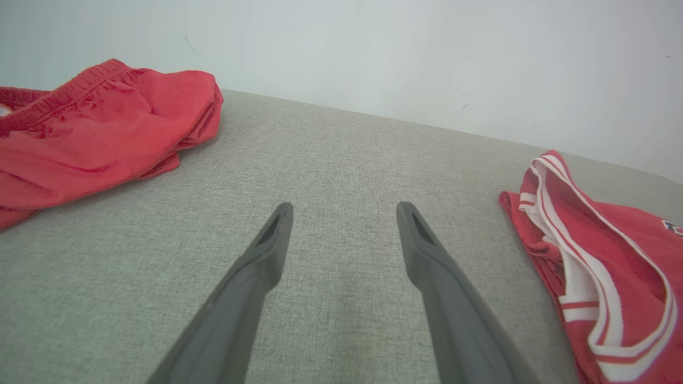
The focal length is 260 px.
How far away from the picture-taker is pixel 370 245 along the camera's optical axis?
19.1 cm

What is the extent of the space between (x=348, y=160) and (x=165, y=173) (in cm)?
16.5

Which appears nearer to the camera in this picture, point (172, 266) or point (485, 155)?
point (172, 266)

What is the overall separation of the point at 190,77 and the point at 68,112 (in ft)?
0.38

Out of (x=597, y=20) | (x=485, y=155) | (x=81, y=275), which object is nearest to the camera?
(x=81, y=275)

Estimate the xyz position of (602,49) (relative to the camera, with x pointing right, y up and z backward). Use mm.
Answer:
(519, 310, -480)

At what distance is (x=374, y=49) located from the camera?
50.2 centimetres

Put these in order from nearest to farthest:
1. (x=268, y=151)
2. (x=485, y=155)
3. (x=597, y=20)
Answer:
(x=268, y=151), (x=485, y=155), (x=597, y=20)

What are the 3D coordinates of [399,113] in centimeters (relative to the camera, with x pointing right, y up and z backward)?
(12.7, 20.1, -57.2)

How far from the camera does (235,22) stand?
1.578 ft

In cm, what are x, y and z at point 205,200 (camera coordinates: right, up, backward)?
(-10.5, 0.3, -19.9)

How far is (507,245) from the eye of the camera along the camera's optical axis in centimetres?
21.4

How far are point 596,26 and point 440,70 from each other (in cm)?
30.3

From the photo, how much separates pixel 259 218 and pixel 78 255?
11.3 cm

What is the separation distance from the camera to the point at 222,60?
20.44 inches

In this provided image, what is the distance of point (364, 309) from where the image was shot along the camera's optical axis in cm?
15.8

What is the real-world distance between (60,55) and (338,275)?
0.79 meters

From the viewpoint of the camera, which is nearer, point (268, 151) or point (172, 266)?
point (172, 266)

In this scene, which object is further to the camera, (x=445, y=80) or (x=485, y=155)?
(x=445, y=80)

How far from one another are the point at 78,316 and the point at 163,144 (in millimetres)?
131

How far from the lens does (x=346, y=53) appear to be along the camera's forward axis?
0.51 metres

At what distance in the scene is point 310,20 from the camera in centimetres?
47.6

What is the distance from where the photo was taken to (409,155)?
0.30 metres
